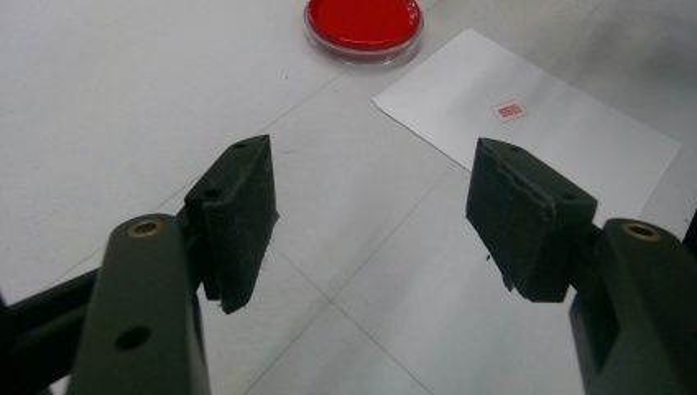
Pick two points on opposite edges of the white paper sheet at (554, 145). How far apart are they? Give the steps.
Actual span: about 14.8 cm
Opposite edges: (415, 70), (649, 197)
Apparent span = sqrt((649 - 415)^2 + (197 - 70)^2) = 266 px
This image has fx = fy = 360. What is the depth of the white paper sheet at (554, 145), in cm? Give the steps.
Distance from the camera = focal length * actual span / apparent span = 360 * 14.8 / 266 = 20.0 cm
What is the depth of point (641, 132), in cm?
21.1
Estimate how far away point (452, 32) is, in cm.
25.3
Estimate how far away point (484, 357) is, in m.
0.143
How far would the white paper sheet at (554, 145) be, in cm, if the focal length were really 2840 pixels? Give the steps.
Distance from the camera = focal length * actual span / apparent span = 2840 * 14.8 / 266 = 158.0 cm
